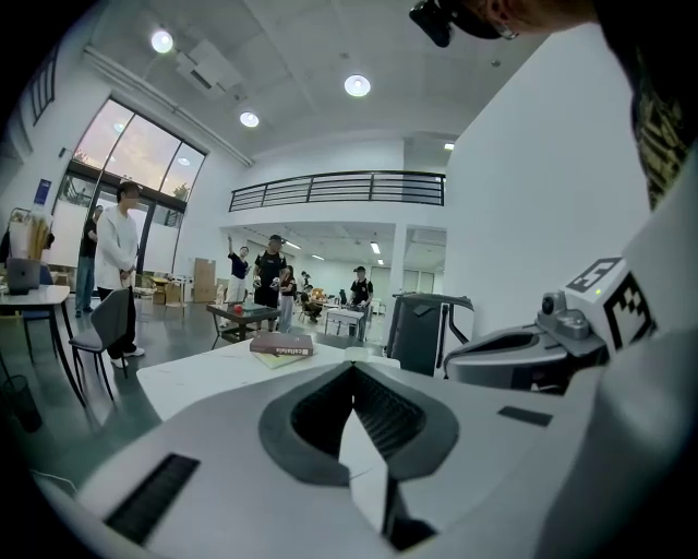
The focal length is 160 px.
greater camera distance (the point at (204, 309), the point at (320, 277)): the point at (320, 277)
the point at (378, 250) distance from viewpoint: 5.06 m
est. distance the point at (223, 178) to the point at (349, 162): 4.37 m
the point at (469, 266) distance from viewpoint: 1.71 m
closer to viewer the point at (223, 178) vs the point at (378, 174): the point at (378, 174)
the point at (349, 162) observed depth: 3.62 m
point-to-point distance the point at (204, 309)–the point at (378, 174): 5.51 m
